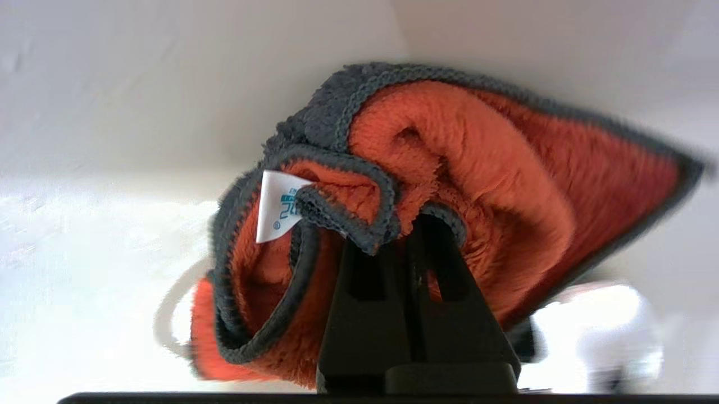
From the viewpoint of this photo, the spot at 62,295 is 0.152m away.
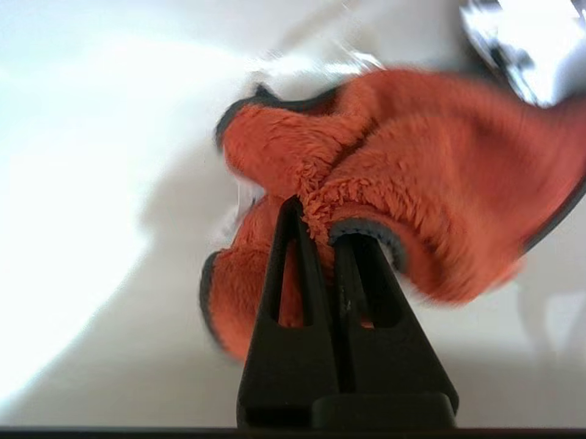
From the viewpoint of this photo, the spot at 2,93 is 0.182m away.
